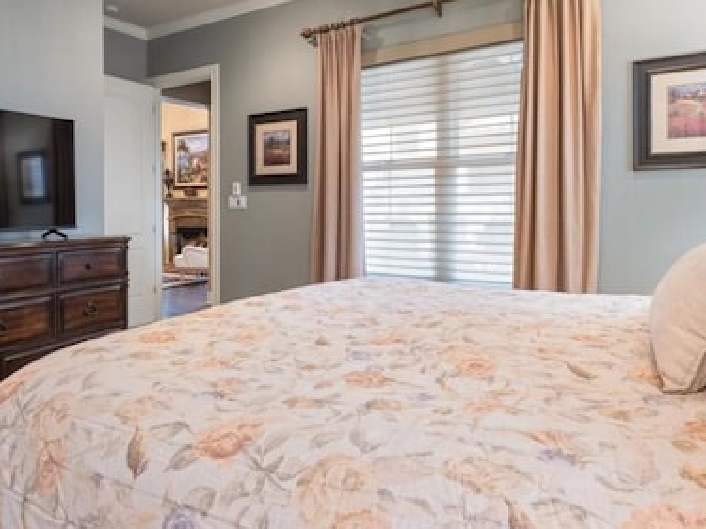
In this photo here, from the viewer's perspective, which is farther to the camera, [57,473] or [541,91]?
[541,91]

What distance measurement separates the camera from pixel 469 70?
3350 mm

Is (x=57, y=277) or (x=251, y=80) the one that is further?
(x=251, y=80)

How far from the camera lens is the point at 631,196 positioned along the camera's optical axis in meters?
2.93

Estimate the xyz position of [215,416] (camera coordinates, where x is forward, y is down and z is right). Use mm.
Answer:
(867, 235, -218)

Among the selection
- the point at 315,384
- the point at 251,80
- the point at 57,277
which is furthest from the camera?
the point at 251,80

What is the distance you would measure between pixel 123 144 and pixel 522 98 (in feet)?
10.2

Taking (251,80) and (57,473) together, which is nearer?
(57,473)

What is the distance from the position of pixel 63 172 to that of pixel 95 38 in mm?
982

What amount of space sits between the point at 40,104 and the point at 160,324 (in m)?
2.39

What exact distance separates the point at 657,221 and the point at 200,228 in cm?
712

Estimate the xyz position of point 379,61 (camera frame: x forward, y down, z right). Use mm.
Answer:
(3580, -1368, 167)

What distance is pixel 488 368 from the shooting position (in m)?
1.12

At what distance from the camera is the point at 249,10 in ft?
13.4

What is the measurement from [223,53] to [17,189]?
210cm

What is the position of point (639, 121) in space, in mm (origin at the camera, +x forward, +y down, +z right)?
(2862, -742, 1445)

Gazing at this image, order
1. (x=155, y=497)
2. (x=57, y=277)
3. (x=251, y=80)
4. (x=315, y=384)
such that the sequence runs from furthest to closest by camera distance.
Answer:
(x=251, y=80) > (x=57, y=277) > (x=315, y=384) > (x=155, y=497)

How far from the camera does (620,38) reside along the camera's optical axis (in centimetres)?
287

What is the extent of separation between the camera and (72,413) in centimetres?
92

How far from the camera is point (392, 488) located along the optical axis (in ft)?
2.29

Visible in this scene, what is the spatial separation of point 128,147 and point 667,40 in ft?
12.4

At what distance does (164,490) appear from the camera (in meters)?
0.77

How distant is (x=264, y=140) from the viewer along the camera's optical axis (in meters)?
4.11
